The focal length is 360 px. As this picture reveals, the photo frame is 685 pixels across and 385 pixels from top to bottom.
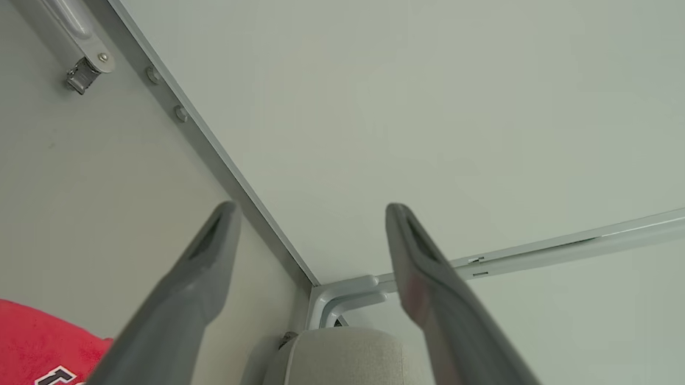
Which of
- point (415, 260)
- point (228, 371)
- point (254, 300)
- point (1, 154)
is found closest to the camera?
point (415, 260)

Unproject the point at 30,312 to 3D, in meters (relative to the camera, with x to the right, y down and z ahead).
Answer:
(-0.238, 0.093, 0.245)

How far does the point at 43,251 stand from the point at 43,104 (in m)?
0.225

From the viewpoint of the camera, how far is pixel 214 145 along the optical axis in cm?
74.8

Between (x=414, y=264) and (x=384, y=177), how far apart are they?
685 mm

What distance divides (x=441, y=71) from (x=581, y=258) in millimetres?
572

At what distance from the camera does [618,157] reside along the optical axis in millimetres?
698

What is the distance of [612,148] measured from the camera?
2.255 feet

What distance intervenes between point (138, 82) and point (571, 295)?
111.8 centimetres

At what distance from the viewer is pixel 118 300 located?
0.516 m

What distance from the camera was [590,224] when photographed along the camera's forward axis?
80.2 cm

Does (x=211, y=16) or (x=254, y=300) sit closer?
(x=211, y=16)

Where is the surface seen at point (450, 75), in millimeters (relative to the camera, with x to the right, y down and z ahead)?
(181, -198, 627)

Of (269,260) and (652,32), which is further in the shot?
(269,260)

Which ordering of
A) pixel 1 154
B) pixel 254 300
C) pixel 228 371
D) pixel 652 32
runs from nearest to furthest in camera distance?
pixel 1 154, pixel 652 32, pixel 228 371, pixel 254 300

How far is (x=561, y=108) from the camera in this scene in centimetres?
64.8

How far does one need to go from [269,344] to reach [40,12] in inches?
31.05

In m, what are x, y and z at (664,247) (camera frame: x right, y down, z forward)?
(0.698, 0.120, 0.826)

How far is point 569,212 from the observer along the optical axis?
786 mm

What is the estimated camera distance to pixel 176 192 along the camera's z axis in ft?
2.278

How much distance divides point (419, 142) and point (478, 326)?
0.664 metres

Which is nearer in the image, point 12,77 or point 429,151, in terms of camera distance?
point 12,77

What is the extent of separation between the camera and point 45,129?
1.578ft
